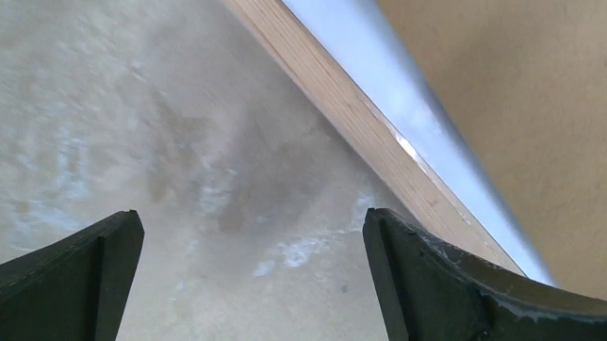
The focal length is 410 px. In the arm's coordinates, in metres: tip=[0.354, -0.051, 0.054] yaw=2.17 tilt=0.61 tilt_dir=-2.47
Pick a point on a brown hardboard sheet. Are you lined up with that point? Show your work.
Brown hardboard sheet: at (523, 3)
Going straight down, the gripper lands at: (262, 186)
Offset right in the picture ≈ 0.107 m
Offset up in the picture ≈ 0.081 m
Picture right, in the arm's axes = (cos(yaw), sin(yaw)) = (cos(2.17), sin(2.17)) = (-0.564, 0.826)
Picture up, in the arm's axes = (-sin(yaw), cos(yaw)) = (-0.826, -0.564)
Move = offset right · picture right + offset up · picture up = 0.107 · (-0.564, 0.826) + 0.081 · (-0.826, -0.564) = (-0.127, 0.043) m
Goal = tip + move = (0.354, -0.051) + (-0.127, 0.043) = (0.227, -0.008) m
Length of the move = √((-0.127)² + 0.043²) = 0.134 m
Lined up (within 0.02 m)? 0.134 ≥ 0.02, so no
